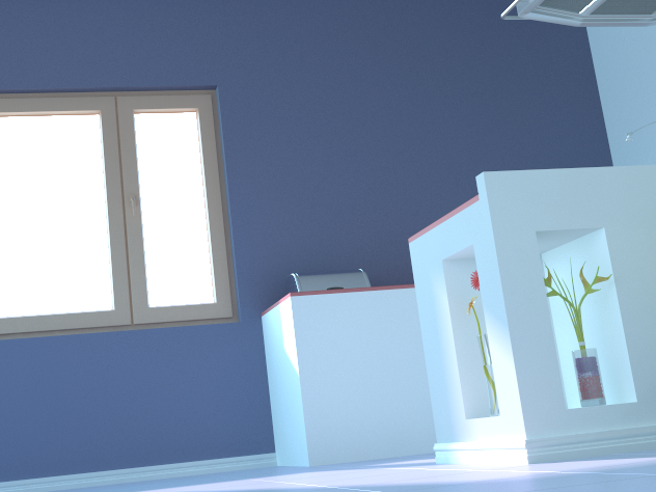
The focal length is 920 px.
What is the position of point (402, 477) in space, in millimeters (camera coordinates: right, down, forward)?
(189, 597, 2402)

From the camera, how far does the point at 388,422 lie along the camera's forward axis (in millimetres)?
4056

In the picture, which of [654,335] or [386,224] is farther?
[386,224]

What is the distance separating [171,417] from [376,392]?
103cm

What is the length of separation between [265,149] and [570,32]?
2025 millimetres

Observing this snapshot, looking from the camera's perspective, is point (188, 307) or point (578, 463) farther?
point (188, 307)

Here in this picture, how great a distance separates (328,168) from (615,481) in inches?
133

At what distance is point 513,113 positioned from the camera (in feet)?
17.4

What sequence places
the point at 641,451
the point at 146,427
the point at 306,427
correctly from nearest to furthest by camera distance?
the point at 641,451
the point at 306,427
the point at 146,427

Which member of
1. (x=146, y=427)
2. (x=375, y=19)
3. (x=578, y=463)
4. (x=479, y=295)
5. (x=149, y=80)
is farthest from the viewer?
(x=375, y=19)

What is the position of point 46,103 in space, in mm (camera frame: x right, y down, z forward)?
(-1437, -729, 4592)

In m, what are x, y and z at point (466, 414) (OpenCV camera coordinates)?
(0.42, 0.51, 2.83)

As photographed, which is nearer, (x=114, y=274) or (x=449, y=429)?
(x=449, y=429)

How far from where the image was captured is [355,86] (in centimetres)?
506

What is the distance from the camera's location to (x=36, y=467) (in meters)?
4.16

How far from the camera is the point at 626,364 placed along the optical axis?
264 centimetres

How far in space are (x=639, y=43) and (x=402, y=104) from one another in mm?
1307

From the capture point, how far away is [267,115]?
4.87 metres

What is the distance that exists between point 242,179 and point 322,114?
586mm

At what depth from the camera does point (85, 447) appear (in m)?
4.24

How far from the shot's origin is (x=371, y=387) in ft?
13.4

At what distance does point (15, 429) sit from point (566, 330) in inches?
102

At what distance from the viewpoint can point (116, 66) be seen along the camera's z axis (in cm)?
470
